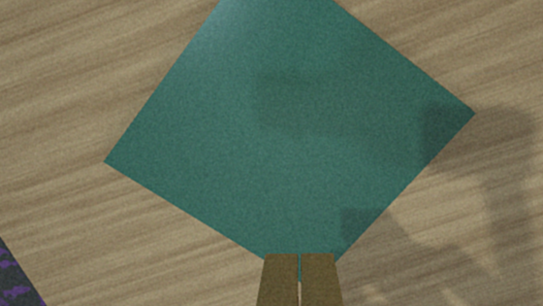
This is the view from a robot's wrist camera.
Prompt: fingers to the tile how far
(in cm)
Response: 7.2 centimetres

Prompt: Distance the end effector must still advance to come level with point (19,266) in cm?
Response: 7.2 centimetres

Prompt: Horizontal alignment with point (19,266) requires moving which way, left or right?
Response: Left

